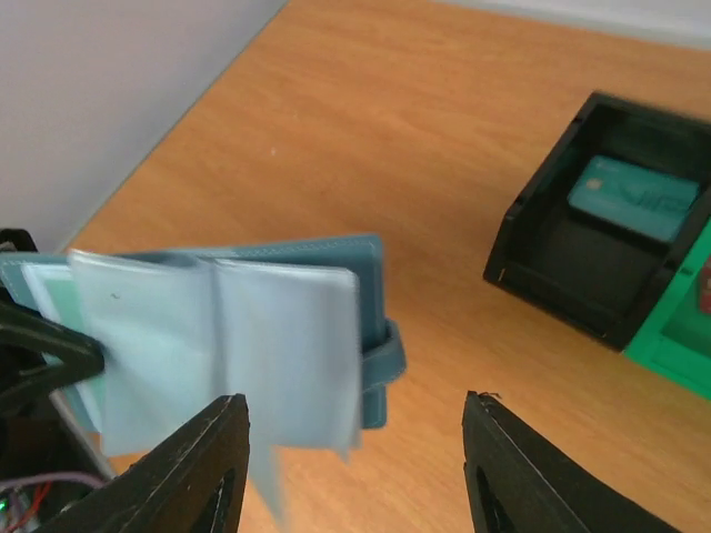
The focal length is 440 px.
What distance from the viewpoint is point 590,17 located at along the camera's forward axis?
0.500 metres

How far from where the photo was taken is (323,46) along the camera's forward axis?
25.14 inches

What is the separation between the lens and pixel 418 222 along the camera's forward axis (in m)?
0.459

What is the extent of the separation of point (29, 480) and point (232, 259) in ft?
1.481

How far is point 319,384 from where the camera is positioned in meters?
0.183

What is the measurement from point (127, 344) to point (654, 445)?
356 millimetres

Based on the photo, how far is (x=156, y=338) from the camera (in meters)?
0.179

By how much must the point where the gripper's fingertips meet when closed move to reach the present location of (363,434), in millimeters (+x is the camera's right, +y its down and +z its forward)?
(9, 117, 289)

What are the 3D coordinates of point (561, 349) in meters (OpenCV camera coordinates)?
(0.175, 0.072, 0.363)

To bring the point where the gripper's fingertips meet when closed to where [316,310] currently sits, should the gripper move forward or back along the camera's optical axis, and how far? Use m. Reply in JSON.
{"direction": "forward", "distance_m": 0.073}

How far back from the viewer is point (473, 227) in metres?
0.437

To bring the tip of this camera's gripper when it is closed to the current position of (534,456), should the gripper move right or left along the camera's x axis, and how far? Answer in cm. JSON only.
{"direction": "right", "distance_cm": 2.7}

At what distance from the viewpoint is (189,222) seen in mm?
569

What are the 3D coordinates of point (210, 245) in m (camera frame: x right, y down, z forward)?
(-0.175, -0.021, 0.540)

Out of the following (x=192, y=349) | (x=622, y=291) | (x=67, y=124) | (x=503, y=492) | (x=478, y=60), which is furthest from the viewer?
(x=67, y=124)

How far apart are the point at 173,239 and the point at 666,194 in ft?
1.763

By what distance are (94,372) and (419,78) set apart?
0.499 metres

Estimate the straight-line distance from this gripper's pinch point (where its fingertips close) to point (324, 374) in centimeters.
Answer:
8.7

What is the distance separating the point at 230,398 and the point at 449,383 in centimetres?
31.8

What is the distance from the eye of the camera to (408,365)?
1.305ft

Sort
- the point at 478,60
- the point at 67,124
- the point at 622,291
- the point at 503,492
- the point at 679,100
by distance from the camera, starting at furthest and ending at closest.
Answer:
the point at 67,124
the point at 478,60
the point at 679,100
the point at 622,291
the point at 503,492

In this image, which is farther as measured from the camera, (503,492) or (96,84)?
(96,84)

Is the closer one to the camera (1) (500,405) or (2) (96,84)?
(1) (500,405)

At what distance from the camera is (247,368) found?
18.4 cm

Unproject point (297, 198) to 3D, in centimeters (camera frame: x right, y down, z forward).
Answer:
(-6.7, -7.9, 52.8)

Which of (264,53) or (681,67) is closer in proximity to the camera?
(681,67)

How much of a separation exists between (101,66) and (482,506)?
752mm
